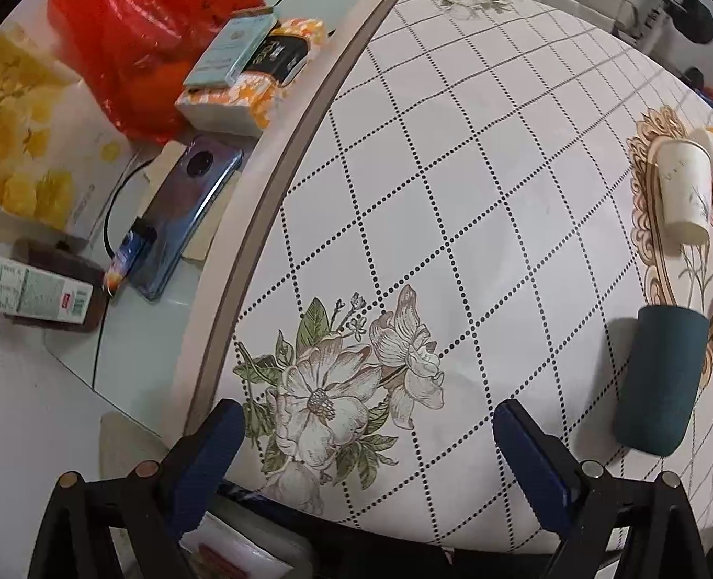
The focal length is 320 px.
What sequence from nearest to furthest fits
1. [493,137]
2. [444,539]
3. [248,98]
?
[444,539] → [248,98] → [493,137]

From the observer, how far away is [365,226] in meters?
0.23

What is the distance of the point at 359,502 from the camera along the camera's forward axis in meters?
0.19

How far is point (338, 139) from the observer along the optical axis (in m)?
0.25

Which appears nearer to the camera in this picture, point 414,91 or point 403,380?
point 403,380

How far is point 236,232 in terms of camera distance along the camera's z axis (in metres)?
0.24

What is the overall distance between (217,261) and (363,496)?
0.21 metres

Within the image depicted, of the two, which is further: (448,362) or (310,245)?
(310,245)

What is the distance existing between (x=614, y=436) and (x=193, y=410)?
34.1cm

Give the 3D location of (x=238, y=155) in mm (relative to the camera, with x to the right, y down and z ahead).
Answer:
(-104, -118, 252)

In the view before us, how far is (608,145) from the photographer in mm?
220

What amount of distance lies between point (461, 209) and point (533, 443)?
0.18 m

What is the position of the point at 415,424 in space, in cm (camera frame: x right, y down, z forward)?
(3.9, 9.1, 20.0)

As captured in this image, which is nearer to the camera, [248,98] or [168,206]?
[248,98]

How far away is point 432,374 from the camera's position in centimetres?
20.5

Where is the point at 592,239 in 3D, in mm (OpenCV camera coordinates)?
(190, -44, 208)

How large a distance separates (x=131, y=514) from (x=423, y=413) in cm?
18.6

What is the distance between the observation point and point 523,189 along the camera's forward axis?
8.74 inches

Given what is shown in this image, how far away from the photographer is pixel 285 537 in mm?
454

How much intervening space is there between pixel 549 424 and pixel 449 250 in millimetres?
148

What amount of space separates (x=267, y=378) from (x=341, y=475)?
88 mm

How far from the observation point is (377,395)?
208 millimetres

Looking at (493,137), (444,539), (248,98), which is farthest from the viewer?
(493,137)
